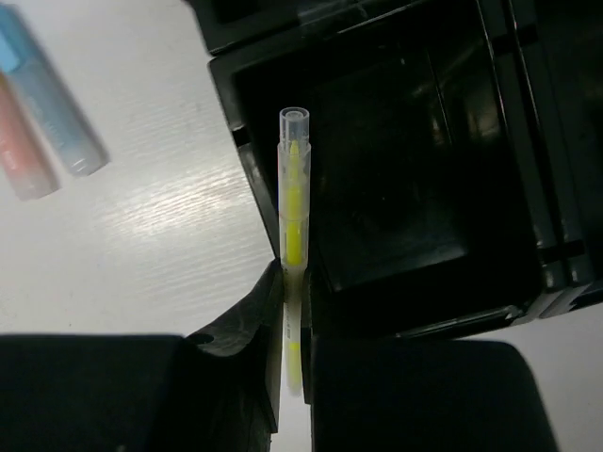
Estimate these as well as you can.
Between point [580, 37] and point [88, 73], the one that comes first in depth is point [580, 37].
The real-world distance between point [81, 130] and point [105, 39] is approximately 6.1 cm.
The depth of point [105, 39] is 23.6 cm.
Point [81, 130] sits 24.2 cm from the camera.
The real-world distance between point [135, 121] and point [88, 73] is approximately 4.4 cm.
